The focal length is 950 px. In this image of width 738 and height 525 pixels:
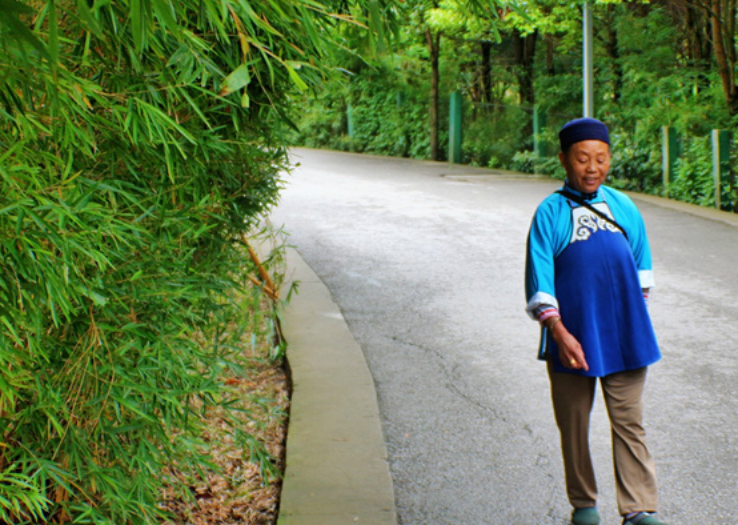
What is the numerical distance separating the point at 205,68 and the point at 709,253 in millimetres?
8390

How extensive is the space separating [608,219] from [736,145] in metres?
10.7

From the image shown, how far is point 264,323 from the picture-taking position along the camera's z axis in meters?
7.02

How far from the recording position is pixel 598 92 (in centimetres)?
2081

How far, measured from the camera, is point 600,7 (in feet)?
67.5

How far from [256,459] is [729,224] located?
9.74 meters

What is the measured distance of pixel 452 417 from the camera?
5.29 meters

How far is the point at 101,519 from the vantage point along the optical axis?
9.41ft

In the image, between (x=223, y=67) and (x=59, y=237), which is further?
(x=223, y=67)

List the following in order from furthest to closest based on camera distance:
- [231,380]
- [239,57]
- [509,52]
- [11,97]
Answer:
[509,52], [231,380], [239,57], [11,97]

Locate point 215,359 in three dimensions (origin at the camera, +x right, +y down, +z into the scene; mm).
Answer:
(-585, 367, 3634)

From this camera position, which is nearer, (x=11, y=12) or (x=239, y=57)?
(x=11, y=12)

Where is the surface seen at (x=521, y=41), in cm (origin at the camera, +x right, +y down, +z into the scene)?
(412, -596, 2570)

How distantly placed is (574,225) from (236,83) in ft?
5.40

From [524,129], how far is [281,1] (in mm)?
20741

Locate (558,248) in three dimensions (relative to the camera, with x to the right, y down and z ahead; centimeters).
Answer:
(77, -6, 386)

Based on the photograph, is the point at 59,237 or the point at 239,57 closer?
the point at 59,237

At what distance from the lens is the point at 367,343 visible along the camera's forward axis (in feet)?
22.5

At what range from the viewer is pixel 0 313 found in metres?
2.09

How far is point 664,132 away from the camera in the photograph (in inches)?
611

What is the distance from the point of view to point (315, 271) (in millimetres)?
9505

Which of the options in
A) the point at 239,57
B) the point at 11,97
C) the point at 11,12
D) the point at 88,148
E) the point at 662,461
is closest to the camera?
the point at 11,12

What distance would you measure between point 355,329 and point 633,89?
13.1 meters
